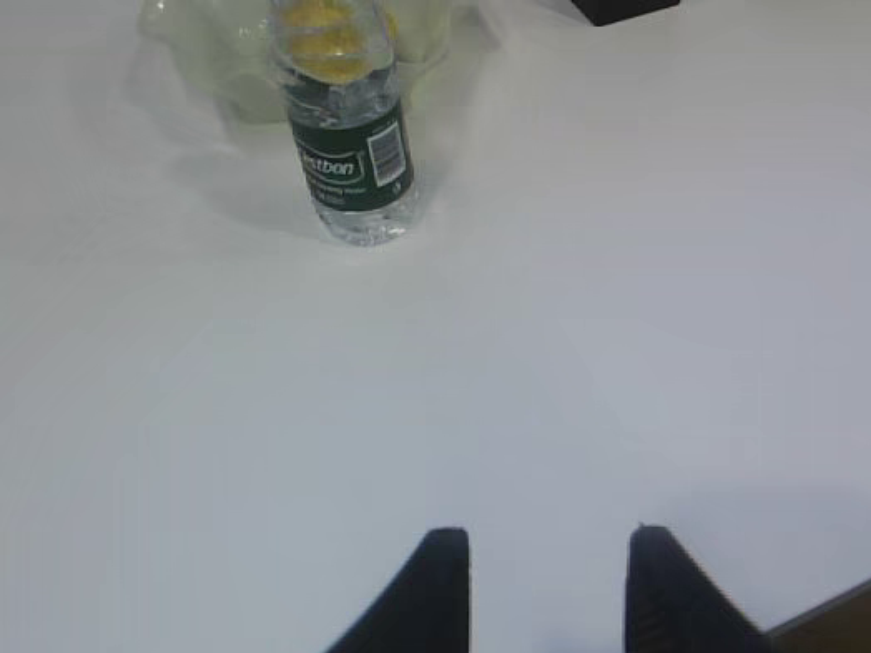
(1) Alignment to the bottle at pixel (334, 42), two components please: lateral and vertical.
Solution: 0.09 m left and 0.08 m up
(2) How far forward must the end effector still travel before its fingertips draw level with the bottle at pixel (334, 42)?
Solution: 0.30 m
